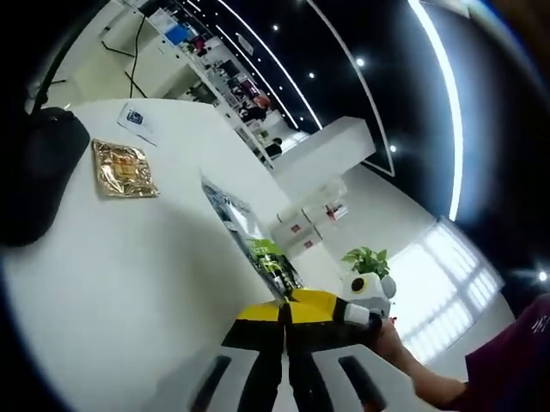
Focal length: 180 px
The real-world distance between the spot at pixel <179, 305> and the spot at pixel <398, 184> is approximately 12.3 ft.
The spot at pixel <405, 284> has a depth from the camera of 6.5 ft.
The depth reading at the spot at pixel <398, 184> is 9.7 ft.
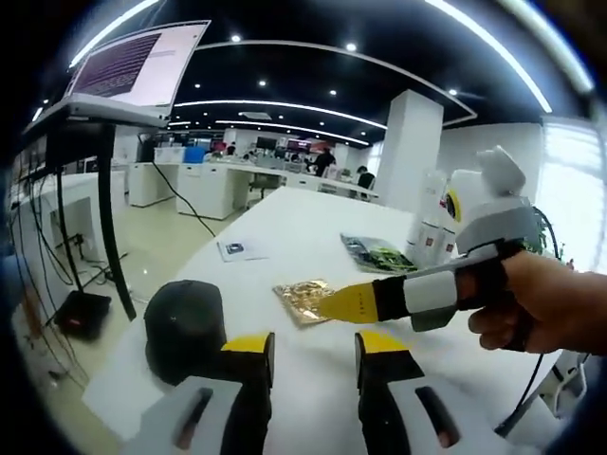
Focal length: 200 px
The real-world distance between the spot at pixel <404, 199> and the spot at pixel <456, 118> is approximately 6.5 ft.
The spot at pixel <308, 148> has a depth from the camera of 15.0 ft.
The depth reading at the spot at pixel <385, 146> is 9.4 ft.
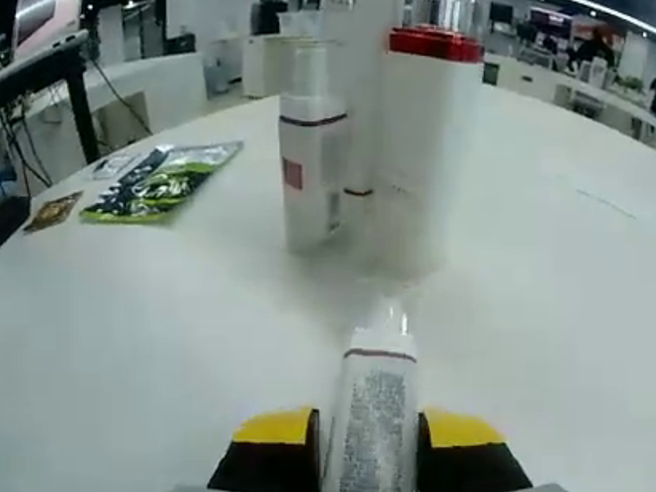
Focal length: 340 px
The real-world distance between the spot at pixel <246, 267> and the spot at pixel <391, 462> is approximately 0.5 ft.
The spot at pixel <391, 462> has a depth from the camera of 0.3 ft.
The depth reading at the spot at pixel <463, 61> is 0.4 ft.
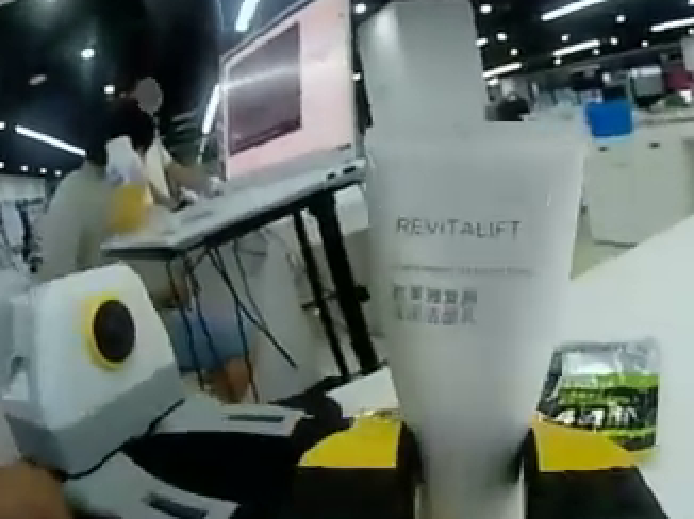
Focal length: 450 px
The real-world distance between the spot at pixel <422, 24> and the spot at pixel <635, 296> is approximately 15.5 ft.
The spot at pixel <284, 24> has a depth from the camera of 1.9 ft.
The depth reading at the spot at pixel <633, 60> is 14.3 ft.
